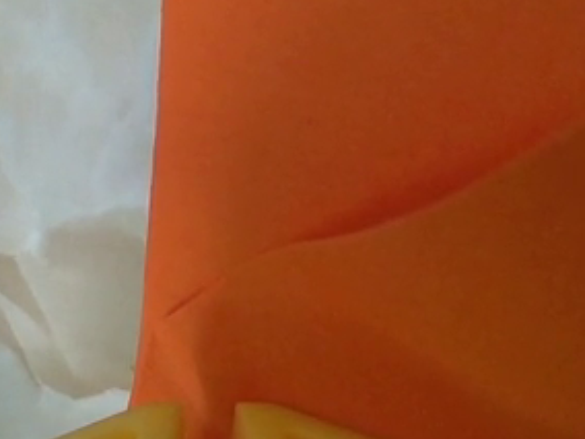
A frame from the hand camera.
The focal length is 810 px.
Find the distance between the spot at pixel (299, 83) and the camera. Report lengths in inches. Just the number. Answer: 2.9
depth of the spot at pixel (44, 396)
Report lengths in inches. Just the number. Answer: 4.7
Can you tell how far the spot at pixel (250, 155) is from the camera, in inches? Just the number. Answer: 3.1
Based on this photo, what's the distance between the spot at pixel (546, 367) and the spot at pixel (244, 244), in inches? Just the number. Answer: 1.2
In this picture, how far from the camera is the spot at pixel (244, 244), in inches? Just the number. Answer: 3.3
What's the depth to the spot at pixel (538, 431), in inches? Just the number. Answer: 2.8
How much distance separates the camera from the spot at pixel (431, 56), in inches? Just the number. Answer: 2.6
